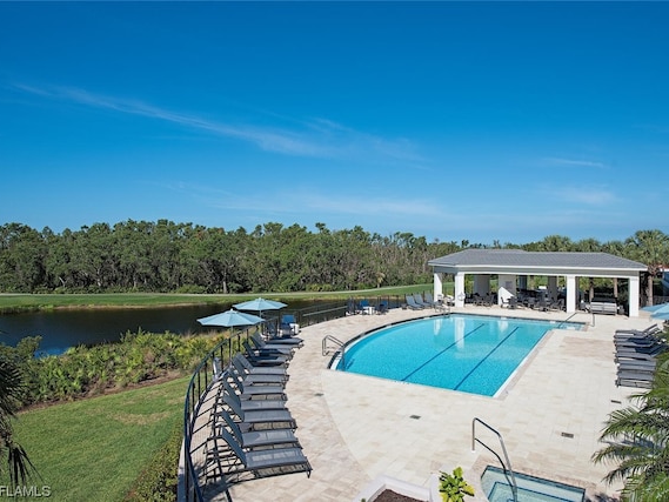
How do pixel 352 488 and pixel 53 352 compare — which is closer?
pixel 352 488

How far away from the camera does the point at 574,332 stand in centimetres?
1820

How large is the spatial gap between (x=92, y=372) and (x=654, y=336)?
55.3 feet

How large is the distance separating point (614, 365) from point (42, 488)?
13.9 meters

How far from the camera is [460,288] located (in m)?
25.5

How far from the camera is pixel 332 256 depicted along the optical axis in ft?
166

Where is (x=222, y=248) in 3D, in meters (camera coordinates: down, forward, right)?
(-0.25, 51.37, -12.44)

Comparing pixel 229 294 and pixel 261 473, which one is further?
pixel 229 294

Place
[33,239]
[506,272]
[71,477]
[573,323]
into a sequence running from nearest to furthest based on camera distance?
[71,477] → [573,323] → [506,272] → [33,239]

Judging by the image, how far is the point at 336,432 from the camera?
27.0 ft

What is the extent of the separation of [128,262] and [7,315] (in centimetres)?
1617

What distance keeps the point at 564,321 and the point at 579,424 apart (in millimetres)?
13570

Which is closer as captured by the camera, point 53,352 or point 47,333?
point 53,352

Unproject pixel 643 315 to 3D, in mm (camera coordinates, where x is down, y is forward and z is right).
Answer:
(3131, 21567, 14953)

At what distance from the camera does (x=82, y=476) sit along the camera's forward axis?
8017mm

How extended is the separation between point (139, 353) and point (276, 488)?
9852 millimetres

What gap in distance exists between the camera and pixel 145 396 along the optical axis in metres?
12.1

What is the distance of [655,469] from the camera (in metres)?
4.21

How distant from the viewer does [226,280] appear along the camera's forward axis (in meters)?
52.9

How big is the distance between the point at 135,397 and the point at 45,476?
3.94m

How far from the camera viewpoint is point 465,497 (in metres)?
5.98

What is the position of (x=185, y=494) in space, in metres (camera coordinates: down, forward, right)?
(3.29, 6.22, -2.01)

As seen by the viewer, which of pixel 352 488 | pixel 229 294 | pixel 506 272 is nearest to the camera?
pixel 352 488
